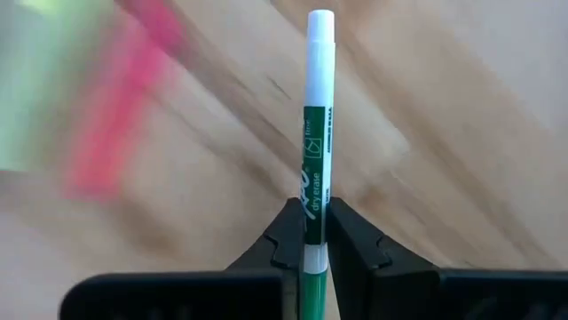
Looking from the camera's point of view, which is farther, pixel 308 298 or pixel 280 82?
pixel 280 82

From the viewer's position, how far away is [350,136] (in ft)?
0.405

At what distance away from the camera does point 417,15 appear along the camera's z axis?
11.9 cm

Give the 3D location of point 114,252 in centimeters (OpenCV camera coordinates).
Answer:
(-7.9, 4.1, 12.8)

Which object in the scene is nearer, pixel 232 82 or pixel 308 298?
pixel 308 298

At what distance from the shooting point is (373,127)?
0.123 meters

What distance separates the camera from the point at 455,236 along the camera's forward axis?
0.126 metres

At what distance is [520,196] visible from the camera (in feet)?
0.409

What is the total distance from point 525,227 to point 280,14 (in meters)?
0.141

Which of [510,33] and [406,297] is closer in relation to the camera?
[406,297]

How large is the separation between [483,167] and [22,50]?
0.643 ft

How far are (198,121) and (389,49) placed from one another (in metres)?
0.086

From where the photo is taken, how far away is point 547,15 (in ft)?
0.389

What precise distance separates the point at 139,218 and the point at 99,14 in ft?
0.290

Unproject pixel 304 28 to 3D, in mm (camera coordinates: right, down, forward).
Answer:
(6, -55, 120)

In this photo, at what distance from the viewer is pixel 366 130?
0.404ft

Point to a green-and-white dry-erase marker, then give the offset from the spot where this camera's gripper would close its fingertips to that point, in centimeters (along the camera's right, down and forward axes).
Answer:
[313, 133], offset (-0.3, -2.7, -2.0)

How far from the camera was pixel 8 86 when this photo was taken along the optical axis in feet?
0.360
